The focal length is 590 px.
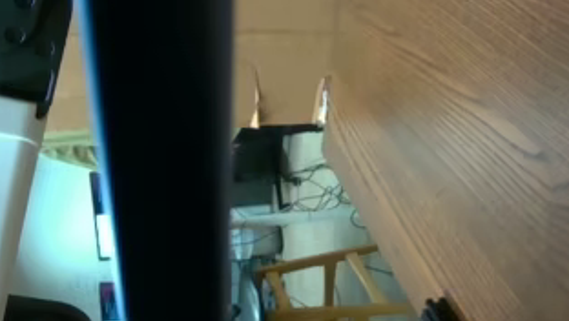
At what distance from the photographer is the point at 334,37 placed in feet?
2.862

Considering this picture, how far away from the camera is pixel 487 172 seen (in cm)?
53.5

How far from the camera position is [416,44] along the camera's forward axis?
0.642 meters

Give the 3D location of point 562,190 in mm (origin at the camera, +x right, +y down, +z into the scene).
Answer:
(194, 22, 450)

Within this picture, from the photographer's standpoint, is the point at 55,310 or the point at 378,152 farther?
the point at 378,152

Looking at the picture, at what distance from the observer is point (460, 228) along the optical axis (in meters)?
0.580

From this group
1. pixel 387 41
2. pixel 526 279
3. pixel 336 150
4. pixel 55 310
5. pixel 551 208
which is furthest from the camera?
pixel 336 150

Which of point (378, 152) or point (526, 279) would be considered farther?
point (378, 152)

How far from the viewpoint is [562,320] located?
1.488 feet

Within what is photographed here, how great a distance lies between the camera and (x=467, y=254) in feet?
1.866

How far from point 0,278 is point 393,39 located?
0.542m

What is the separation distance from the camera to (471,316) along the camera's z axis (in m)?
0.567

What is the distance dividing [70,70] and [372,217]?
46.1cm

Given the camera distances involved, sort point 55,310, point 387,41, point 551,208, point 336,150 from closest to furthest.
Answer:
point 55,310, point 551,208, point 387,41, point 336,150

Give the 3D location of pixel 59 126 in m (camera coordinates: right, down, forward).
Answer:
(-0.336, -0.051, 0.847)

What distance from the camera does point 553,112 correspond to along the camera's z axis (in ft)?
1.492

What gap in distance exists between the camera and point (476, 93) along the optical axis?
21.46 inches

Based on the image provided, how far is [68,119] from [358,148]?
420 millimetres

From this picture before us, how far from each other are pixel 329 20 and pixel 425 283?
1.343 feet

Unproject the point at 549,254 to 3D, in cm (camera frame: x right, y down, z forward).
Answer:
(19.2, 7.0, 46.5)

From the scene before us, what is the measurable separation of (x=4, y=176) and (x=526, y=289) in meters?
0.411

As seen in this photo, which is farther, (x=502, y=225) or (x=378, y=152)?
(x=378, y=152)

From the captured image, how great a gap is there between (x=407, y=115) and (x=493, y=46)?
16.3cm
